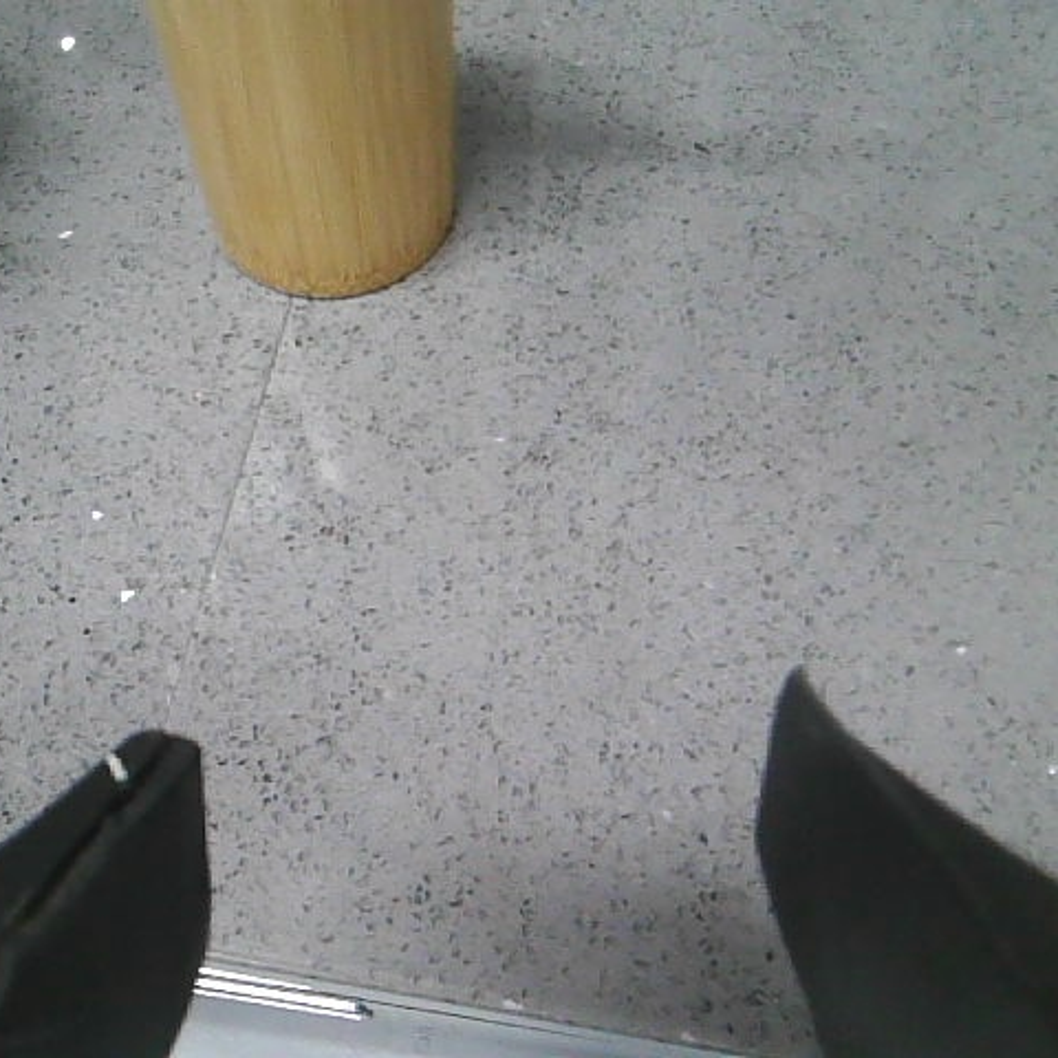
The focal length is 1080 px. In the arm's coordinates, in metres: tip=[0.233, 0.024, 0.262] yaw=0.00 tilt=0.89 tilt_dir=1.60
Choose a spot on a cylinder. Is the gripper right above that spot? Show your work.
Cylinder: pixel (318, 135)
Going straight down, the gripper lands at: (508, 984)
Gap right in the image ~ -0.042 m
Gap up in the image ~ 0.196 m
Image right, in the arm's axes = (cos(yaw), sin(yaw)) = (cos(0.00), sin(0.00)) = (1.000, 0.000)
Image up, in the arm's axes = (-sin(yaw), cos(yaw)) = (0.000, 1.000)
Move = gap right * image right + gap up * image up = -0.042 * (1.000, 0.000) + 0.196 * (0.000, 1.000) = (-0.042, 0.196) m
Target = tip + move = (0.233, 0.024) + (-0.042, 0.196) = (0.191, 0.220) m
Distance to move = sqrt((-0.042)**2 + 0.196**2) = 0.200 m
Lined up (within 0.02 m)? 0.200 >= 0.02, so no
